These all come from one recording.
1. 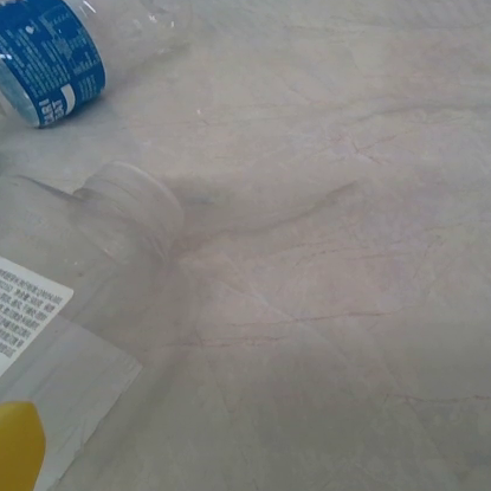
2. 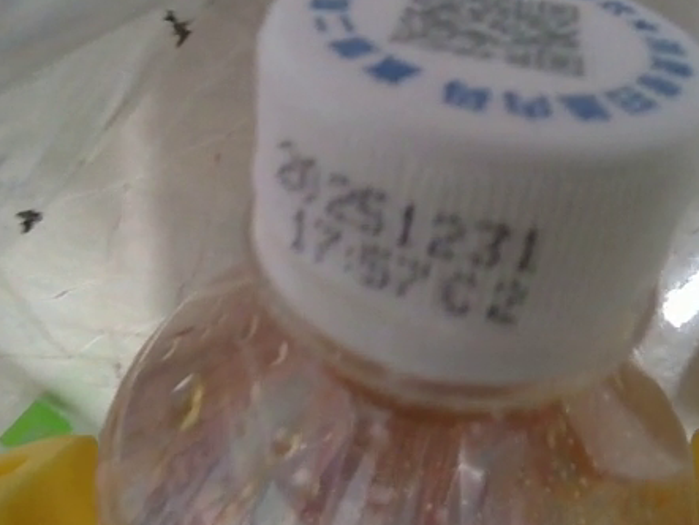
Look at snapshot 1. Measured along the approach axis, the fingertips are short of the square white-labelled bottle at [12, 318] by 0.041 m.
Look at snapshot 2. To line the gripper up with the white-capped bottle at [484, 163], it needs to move 0.006 m to the right.
